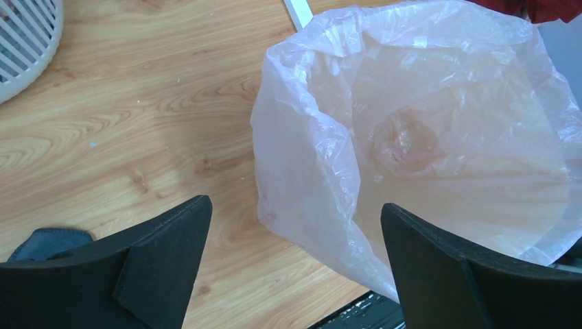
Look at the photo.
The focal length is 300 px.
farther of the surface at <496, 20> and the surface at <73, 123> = The surface at <73, 123>
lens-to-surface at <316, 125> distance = 18.1 centimetres
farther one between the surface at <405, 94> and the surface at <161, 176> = The surface at <161, 176>
